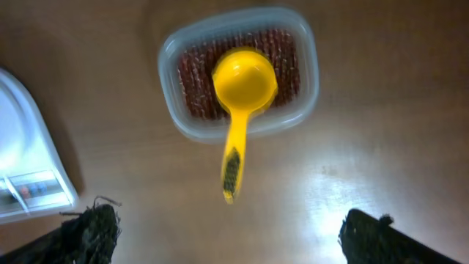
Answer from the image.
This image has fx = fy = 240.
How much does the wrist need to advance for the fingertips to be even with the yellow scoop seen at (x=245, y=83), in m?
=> 0.183 m.
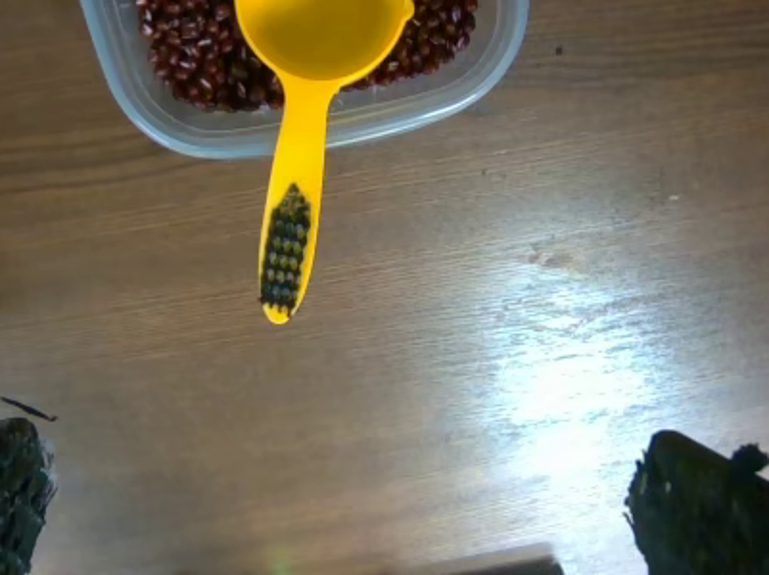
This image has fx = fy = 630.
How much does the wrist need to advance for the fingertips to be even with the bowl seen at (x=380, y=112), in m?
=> 0.169 m.
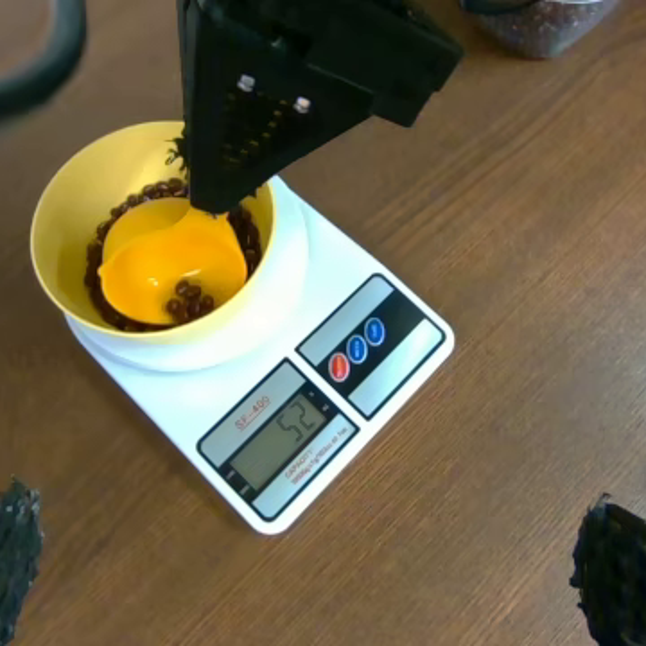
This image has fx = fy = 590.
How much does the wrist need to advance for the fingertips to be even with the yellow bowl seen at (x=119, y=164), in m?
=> 0.247 m.
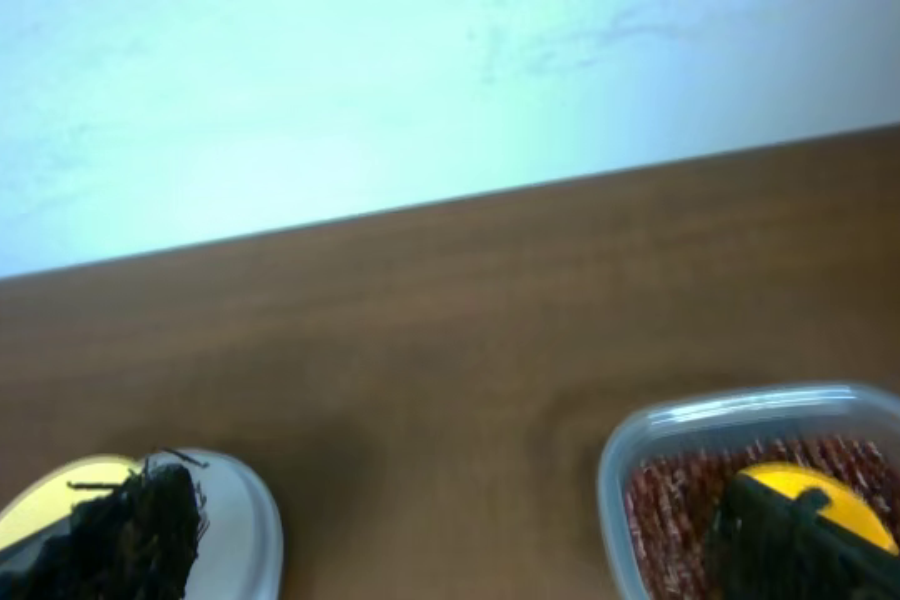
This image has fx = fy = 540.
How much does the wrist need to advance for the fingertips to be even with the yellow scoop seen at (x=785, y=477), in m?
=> 0.134 m.
